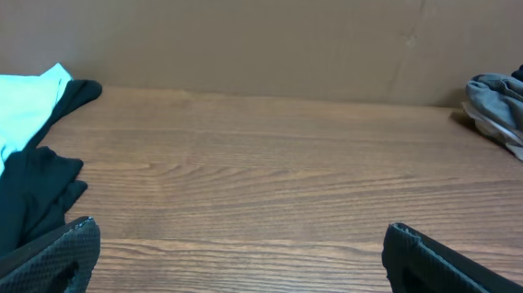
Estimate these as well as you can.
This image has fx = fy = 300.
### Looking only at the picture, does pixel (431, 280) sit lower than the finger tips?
Yes.

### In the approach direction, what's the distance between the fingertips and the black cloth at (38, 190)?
Roughly 17.1 centimeters.

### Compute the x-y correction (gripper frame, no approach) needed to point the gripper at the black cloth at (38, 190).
Left 20.8 centimeters, then down 11.7 centimeters.

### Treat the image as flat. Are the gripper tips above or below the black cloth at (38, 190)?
Below.

